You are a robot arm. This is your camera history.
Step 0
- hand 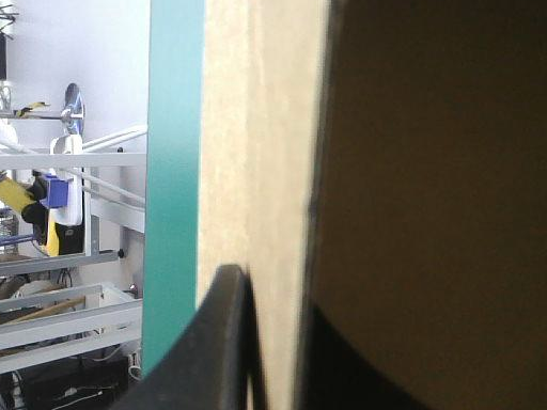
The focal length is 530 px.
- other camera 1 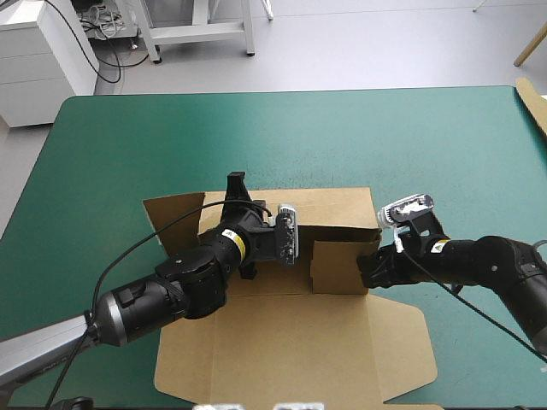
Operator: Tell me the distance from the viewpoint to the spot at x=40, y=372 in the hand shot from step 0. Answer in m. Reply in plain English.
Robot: The spot at x=40, y=372 in the hand shot from step 0 has a depth from the camera of 2.79 metres.
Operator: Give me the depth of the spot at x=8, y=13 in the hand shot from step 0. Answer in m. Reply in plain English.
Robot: In camera coordinates, the spot at x=8, y=13 in the hand shot from step 0 has a depth of 4.51 metres.
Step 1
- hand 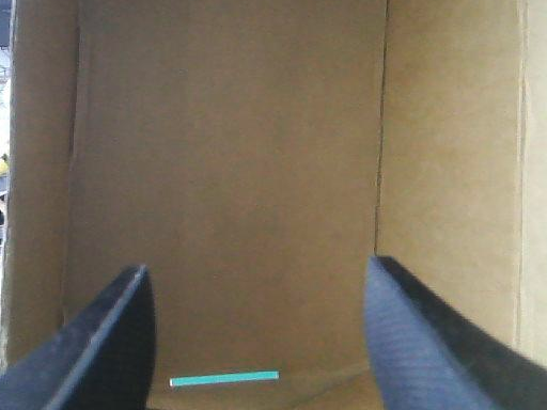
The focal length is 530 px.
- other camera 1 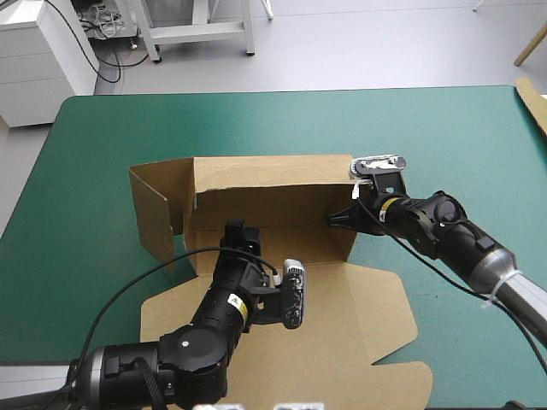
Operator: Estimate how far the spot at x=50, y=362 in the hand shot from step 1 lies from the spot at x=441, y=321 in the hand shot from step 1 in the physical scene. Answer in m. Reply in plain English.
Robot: Taking depth into account, the spot at x=441, y=321 in the hand shot from step 1 and the spot at x=50, y=362 in the hand shot from step 1 are 0.06 metres apart.
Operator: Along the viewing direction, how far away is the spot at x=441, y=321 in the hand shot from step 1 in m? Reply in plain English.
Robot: From where the picture was taken, the spot at x=441, y=321 in the hand shot from step 1 is about 0.09 metres away.
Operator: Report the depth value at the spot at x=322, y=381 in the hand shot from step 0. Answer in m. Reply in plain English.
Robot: The photo places the spot at x=322, y=381 in the hand shot from step 0 at a depth of 0.07 metres.
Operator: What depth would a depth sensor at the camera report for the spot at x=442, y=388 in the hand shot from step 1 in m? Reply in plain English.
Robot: The z-distance from the camera to the spot at x=442, y=388 in the hand shot from step 1 is 0.08 metres.
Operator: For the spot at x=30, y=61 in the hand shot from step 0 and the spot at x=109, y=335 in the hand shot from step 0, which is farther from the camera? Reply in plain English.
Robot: As for the spot at x=30, y=61 in the hand shot from step 0 and the spot at x=109, y=335 in the hand shot from step 0, the farther away is the spot at x=30, y=61 in the hand shot from step 0.
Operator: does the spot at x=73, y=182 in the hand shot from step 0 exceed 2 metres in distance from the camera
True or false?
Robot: True.
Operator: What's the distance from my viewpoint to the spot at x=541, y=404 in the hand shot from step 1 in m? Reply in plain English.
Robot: The spot at x=541, y=404 in the hand shot from step 1 is at a depth of 0.07 metres.
